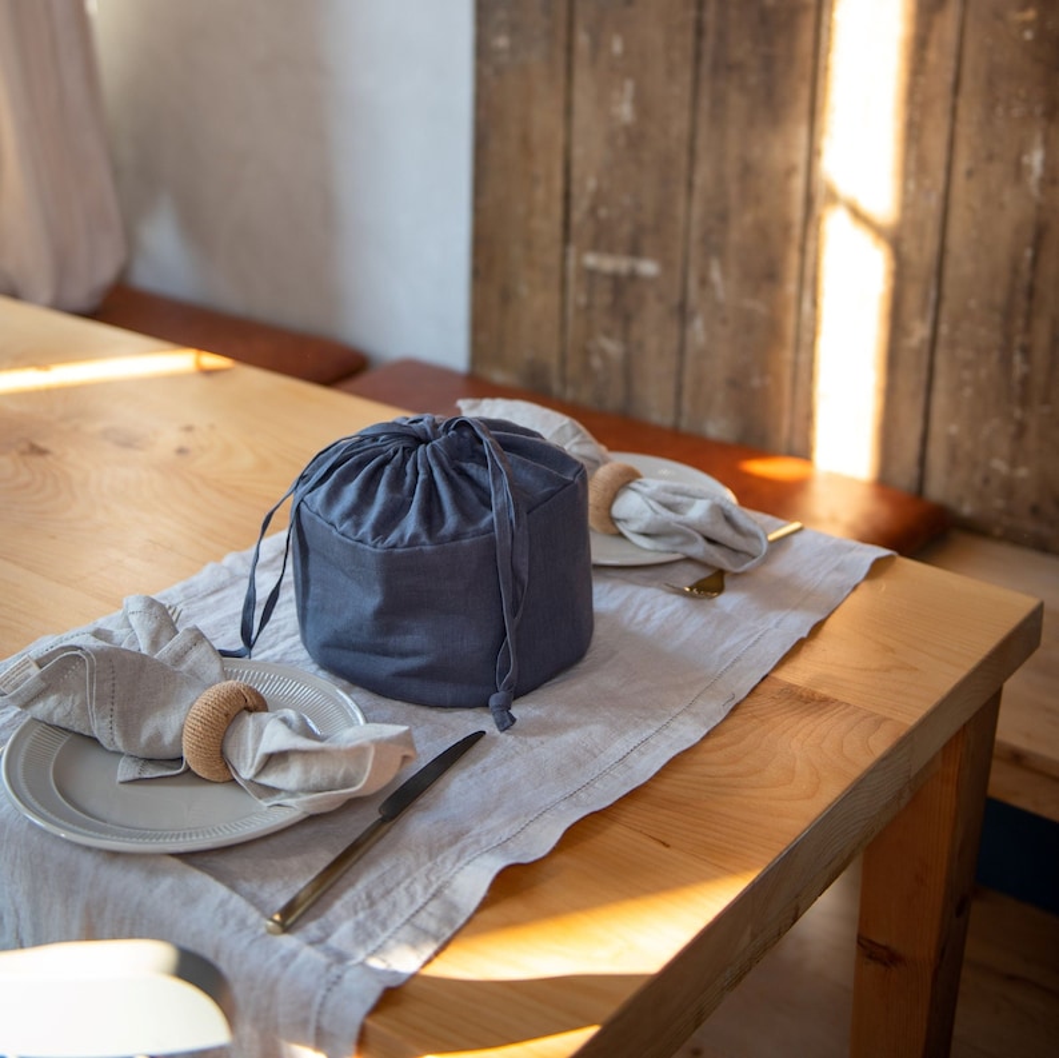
The blue linen drawstring bag is approximately 0.19 metres in width.
